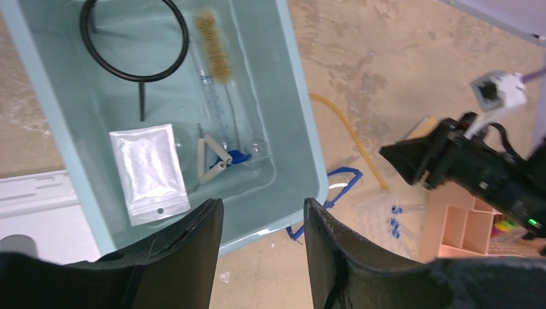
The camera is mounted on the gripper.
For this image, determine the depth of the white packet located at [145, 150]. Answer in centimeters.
Around 28.2 cm.
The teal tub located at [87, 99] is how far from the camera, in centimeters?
Around 27.6 cm.
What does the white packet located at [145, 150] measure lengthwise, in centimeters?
Around 9.5 cm.
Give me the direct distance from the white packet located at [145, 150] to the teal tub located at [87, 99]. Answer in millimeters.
Around 76 mm.
